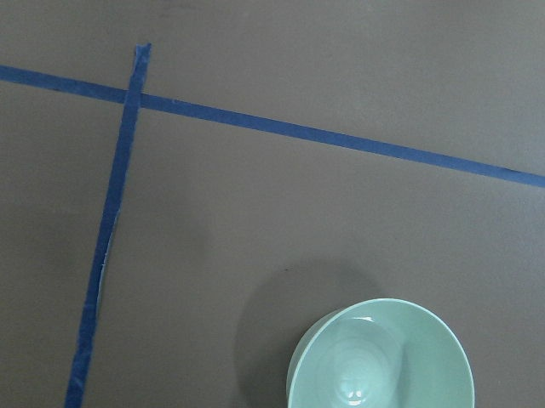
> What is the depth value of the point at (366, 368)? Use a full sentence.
The distance between the lens and the point at (366, 368) is 26.5 centimeters.
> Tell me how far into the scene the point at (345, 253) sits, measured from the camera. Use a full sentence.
The photo places the point at (345, 253) at a depth of 28.2 centimeters.
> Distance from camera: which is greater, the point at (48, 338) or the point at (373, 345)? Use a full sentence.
Between the point at (48, 338) and the point at (373, 345), the greater distance from the camera belongs to the point at (373, 345).
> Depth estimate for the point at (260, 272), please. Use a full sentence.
Relative to the camera, the point at (260, 272) sits at a depth of 26.6 centimeters.
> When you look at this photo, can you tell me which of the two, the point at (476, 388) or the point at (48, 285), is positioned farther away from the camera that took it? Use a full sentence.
Comparing how far the point at (476, 388) and the point at (48, 285) are from the camera, the farther is the point at (476, 388).
